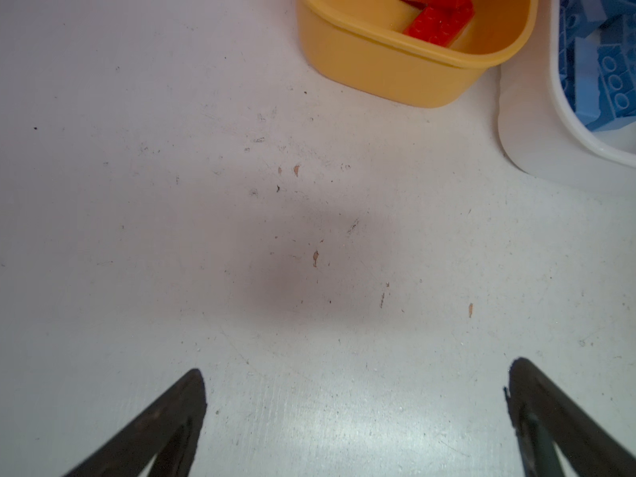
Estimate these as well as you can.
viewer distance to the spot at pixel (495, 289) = 7.8 inches
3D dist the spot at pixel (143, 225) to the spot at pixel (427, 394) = 8.9 inches
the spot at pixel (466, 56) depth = 5.9 inches
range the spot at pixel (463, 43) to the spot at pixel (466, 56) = 4.0 inches
